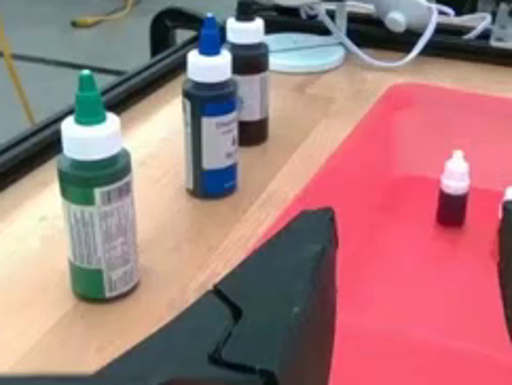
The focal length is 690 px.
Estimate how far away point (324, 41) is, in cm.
73.7
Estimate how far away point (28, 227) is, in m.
0.407
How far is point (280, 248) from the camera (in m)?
0.087
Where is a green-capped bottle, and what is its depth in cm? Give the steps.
Position in the image: (96, 159)
Edge pixels: (88, 70), (104, 298)
Apparent size = √((104 - 88)² + (298 - 70)²) = 229 px
True size ≈ 11.6 cm
Distance from the camera = focal length · true size / apparent size = 690 · 11.6 / 229 = 35.0 cm
